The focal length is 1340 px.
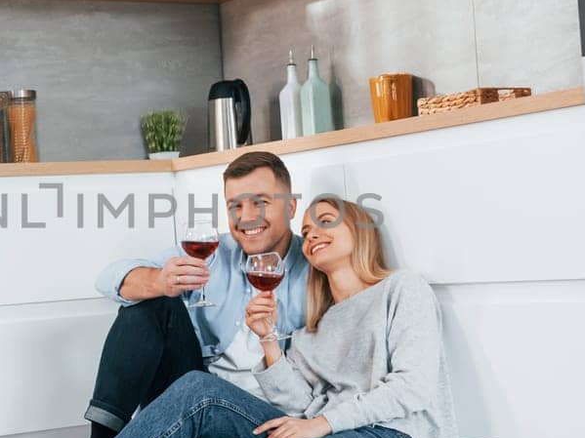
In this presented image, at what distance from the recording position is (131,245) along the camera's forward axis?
4011 mm

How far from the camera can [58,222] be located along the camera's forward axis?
3.85 metres

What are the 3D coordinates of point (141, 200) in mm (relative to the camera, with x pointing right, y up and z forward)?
(-460, 56, 4036)

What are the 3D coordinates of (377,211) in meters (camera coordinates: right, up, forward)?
(0.21, 0.02, 3.31)

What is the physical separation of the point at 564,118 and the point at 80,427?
69.1 inches

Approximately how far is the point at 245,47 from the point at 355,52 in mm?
647

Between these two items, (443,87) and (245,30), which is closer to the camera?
(443,87)

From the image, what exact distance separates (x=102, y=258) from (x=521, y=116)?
1.46m

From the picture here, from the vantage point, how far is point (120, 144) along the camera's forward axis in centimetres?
463

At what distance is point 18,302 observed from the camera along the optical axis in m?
3.75

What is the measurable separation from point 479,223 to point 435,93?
0.99 metres

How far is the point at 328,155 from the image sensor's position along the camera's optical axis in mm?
3452

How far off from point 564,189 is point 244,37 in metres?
2.11

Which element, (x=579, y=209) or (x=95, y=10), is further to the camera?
(x=95, y=10)

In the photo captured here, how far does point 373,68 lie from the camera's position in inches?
164

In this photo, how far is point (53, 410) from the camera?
149 inches

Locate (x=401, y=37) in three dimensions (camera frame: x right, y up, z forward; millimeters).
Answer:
(326, 547, 4069)

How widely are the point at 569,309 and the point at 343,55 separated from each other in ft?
5.39

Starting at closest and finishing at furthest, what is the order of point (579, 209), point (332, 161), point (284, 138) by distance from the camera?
1. point (579, 209)
2. point (332, 161)
3. point (284, 138)

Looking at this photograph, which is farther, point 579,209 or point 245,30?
point 245,30

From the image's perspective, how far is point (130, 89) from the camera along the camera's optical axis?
4.67 metres

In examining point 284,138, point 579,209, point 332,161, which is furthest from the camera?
point 284,138

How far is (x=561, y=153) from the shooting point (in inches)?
113
